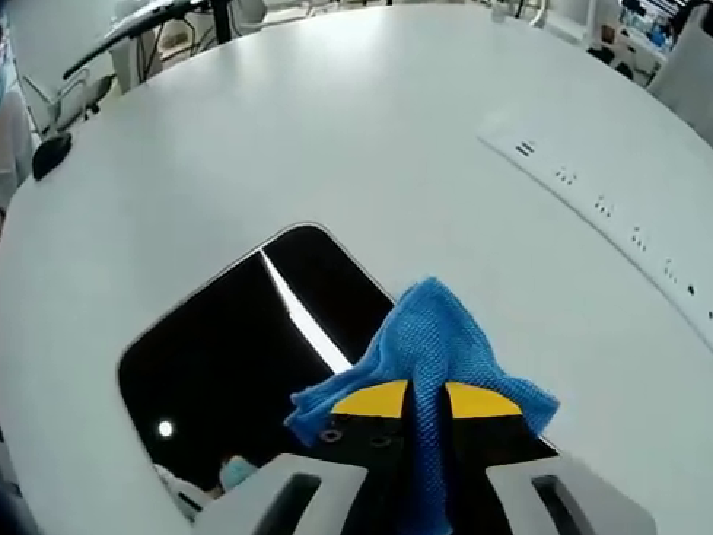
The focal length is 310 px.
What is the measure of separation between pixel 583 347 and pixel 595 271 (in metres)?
0.060

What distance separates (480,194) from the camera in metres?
0.198

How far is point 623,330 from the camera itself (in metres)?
0.140

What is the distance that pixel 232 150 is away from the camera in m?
0.229

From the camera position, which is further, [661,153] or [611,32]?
[611,32]

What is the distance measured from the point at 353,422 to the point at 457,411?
0.033 m

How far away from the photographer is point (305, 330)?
0.149 metres

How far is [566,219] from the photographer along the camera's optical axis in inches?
7.33

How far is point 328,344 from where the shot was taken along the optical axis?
5.69 inches

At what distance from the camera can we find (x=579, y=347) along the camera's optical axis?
0.139 meters

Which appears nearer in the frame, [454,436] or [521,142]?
[454,436]

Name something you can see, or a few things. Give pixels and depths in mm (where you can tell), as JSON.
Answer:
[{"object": "mirror", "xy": [241, 354]}, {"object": "blue cloth", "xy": [422, 346], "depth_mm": 119}]

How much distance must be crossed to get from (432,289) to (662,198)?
1.011 ft

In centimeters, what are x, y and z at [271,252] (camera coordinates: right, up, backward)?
(-4.9, 0.8, -17.2)

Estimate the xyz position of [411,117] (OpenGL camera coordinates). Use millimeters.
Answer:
(46, 133, -246)

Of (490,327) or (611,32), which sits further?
(611,32)

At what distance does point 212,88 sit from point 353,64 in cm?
17.7

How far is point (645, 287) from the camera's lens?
0.153m
